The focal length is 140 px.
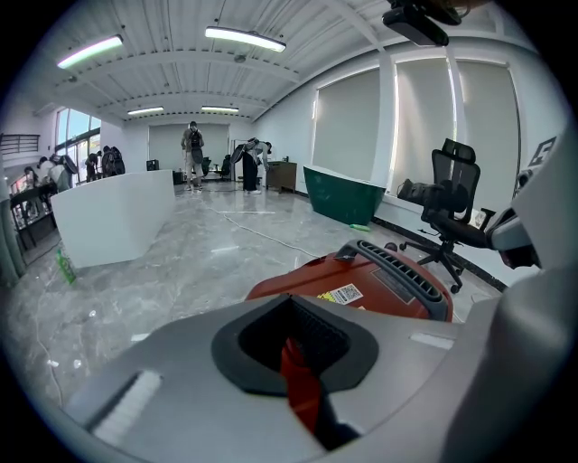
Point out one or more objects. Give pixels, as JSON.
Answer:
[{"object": "black office chair", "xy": [455, 203]}]

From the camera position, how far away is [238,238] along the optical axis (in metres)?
1.079

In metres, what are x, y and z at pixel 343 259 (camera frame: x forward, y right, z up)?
(0.176, 0.076, -0.043)

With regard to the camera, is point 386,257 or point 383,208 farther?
point 383,208

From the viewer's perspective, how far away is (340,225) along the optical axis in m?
1.545

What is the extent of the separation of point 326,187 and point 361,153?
1.106m

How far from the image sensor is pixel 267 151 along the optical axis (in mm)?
2859

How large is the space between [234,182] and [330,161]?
410.7cm

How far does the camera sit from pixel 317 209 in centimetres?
191.7

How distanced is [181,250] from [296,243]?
2.843 ft

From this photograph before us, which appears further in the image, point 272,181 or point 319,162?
point 272,181

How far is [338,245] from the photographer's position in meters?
1.092

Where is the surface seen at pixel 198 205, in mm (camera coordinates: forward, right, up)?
(1876, -1394, 359)

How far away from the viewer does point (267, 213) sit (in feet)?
5.642

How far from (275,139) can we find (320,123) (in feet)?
6.330

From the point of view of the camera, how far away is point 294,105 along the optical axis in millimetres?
2870

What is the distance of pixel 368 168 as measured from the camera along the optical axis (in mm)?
1920

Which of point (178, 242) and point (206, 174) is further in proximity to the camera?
point (206, 174)
